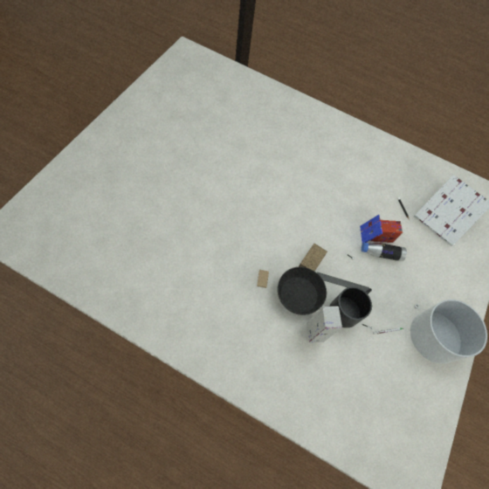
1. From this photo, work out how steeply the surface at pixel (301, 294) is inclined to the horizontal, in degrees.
about 0°
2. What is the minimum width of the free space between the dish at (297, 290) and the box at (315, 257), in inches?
about 0.4 inches
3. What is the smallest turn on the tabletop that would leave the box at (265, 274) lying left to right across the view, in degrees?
about 81°
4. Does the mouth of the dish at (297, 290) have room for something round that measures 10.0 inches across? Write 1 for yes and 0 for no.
0
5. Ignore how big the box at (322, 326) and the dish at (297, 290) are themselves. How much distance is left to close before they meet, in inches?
about 0.6 inches
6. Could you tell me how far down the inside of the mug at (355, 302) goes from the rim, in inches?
about 3.2 inches
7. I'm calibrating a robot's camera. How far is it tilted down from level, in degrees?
about 63°
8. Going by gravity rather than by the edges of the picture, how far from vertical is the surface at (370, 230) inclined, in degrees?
about 21°
